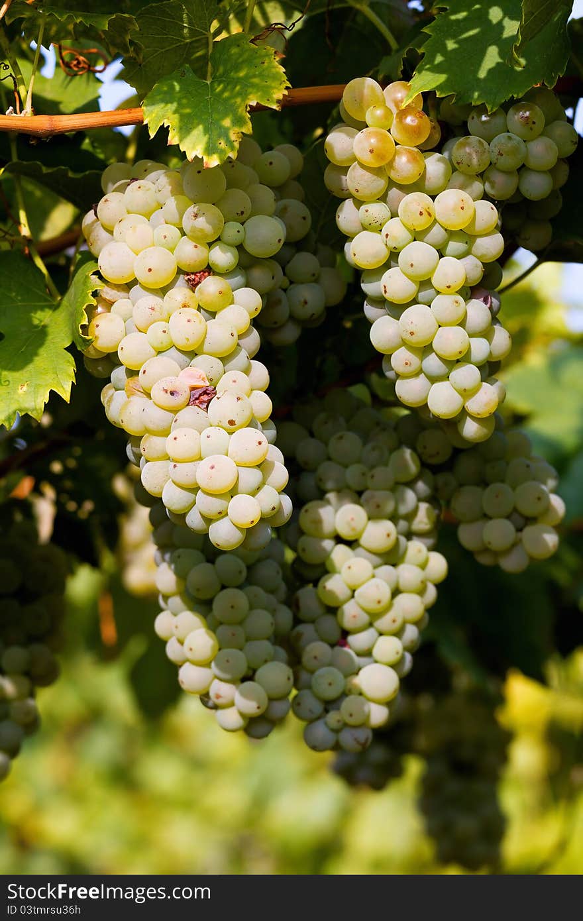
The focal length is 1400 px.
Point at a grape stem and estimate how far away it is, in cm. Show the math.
Location: (27, 226)
Edge pixels: (2, 94), (56, 300)
Apparent span = sqrt((56 - 2)^2 + (300 - 94)^2) = 213 px
Physical span ≈ 8.9 cm
Depth = focal length * physical span / apparent span = 1400 * 8.9 / 213 = 58.5 cm
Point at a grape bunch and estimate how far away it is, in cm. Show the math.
Location: (200, 328)
Edge pixels: (195, 160), (214, 544)
Apparent span = sqrt((214 - 195)^2 + (544 - 160)^2) = 384 px
Physical span ≈ 14.1 cm
Depth = focal length * physical span / apparent span = 1400 * 14.1 / 384 = 51.4 cm
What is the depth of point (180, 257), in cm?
51.4
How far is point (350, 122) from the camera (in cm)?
52.3
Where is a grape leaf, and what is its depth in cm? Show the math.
Location: (216, 99)
Edge pixels: (151, 134), (274, 59)
Apparent span = sqrt((274 - 151)^2 + (134 - 59)^2) = 144 px
Physical span ≈ 5.2 cm
Depth = focal length * physical span / apparent span = 1400 * 5.2 / 144 = 50.6 cm
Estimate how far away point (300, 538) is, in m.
0.60
